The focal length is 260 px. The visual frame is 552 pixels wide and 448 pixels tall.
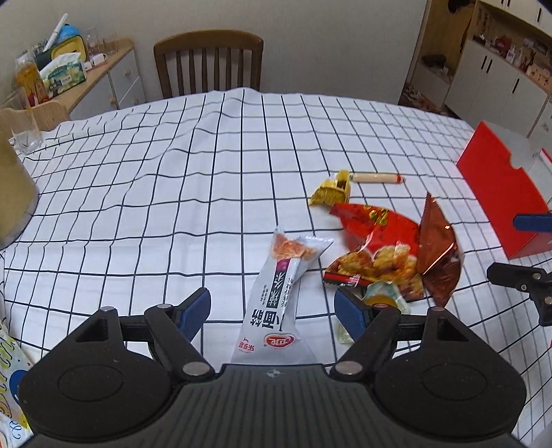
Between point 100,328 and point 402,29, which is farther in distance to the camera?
point 402,29

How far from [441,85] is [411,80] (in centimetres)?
53.5

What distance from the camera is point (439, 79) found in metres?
2.021

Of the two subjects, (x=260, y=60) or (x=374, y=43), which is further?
(x=374, y=43)

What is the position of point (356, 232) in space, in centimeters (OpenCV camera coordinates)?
(7.8, 0.8, 24.5)

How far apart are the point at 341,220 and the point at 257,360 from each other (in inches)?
6.41

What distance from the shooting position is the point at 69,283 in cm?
22.0

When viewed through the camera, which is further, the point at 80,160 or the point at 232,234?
the point at 80,160

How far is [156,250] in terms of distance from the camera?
10.03 inches

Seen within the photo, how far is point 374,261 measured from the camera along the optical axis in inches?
8.38

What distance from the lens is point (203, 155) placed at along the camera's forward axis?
351 mm

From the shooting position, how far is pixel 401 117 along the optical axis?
476mm

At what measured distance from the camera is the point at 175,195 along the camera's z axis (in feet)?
0.988

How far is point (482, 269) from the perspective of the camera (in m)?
0.264

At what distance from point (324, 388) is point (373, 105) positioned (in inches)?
22.29

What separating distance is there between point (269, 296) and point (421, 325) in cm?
12.9

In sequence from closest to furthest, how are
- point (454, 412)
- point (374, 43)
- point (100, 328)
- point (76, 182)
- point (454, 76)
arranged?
1. point (454, 412)
2. point (100, 328)
3. point (76, 182)
4. point (374, 43)
5. point (454, 76)

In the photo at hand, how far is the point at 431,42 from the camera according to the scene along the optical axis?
2.026 meters

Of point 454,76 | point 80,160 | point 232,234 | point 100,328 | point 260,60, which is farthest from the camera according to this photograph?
point 454,76

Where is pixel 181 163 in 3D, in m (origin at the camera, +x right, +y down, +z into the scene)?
(-0.130, -0.085, 0.338)

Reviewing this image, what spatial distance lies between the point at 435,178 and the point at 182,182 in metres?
0.383

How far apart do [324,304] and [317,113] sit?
0.350 m

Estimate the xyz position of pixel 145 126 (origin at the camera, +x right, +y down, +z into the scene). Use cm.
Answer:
(-23.0, -17.3, 39.4)
